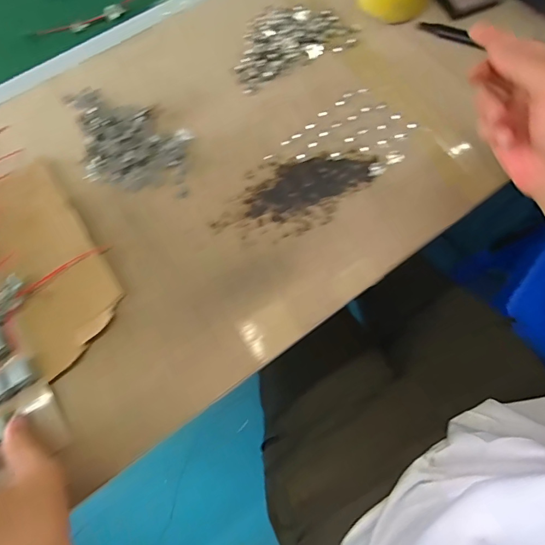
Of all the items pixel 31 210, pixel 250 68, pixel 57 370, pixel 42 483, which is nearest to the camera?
pixel 42 483

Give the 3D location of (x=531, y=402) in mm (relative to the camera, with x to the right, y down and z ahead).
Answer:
(288, 143, 457)

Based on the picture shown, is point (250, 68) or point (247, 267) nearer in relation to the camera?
point (247, 267)

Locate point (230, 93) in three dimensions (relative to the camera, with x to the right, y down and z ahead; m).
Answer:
(-0.047, -0.200, 0.438)

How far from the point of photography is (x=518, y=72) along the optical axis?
0.302 metres

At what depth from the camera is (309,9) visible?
0.474 m

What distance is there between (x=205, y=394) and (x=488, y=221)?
49.1 centimetres

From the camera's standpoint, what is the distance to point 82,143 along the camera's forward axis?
0.423m

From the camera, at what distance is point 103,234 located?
0.393 metres

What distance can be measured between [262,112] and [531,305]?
1.639 ft

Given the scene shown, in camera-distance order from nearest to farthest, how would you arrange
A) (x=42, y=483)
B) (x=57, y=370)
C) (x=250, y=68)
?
1. (x=42, y=483)
2. (x=57, y=370)
3. (x=250, y=68)

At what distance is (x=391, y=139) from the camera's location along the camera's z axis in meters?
0.417

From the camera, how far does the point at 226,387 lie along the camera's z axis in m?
0.354

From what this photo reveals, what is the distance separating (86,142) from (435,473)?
0.479m

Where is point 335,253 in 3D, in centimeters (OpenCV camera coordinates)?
(6.0, -1.9, 38.8)

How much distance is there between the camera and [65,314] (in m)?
0.367

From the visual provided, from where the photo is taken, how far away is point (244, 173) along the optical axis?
413mm

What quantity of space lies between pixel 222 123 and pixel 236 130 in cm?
1.8

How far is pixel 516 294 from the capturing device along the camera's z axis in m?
0.625

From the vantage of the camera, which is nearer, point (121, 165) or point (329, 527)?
point (121, 165)

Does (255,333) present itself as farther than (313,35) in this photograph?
No

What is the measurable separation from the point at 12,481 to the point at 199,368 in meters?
0.144

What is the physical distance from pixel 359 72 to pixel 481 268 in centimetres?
37.5
